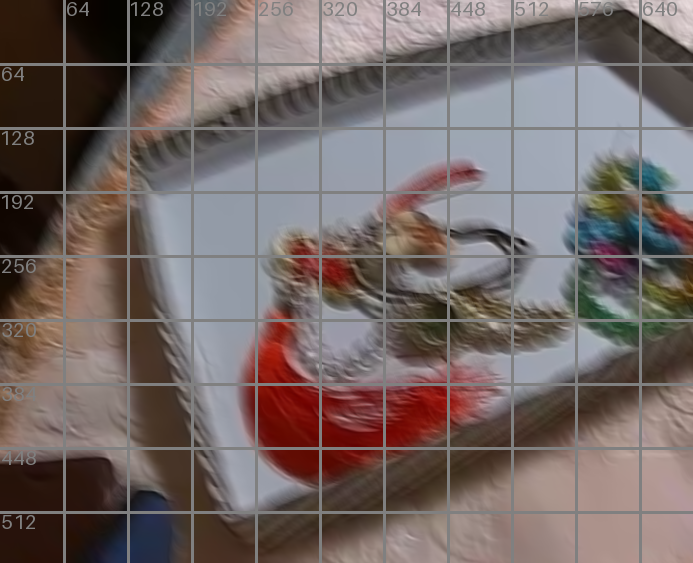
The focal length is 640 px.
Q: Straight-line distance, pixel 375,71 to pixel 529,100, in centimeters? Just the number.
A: 9.8
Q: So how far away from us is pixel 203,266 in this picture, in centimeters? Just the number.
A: 32.5
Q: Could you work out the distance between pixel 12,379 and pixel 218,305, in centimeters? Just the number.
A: 12.1
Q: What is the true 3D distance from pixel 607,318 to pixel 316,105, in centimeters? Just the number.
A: 20.9
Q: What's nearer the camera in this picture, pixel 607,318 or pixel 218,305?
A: pixel 607,318
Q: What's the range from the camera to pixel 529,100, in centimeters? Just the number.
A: 37.8
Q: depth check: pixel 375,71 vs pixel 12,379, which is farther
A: pixel 375,71
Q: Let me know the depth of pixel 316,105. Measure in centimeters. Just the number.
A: 37.1
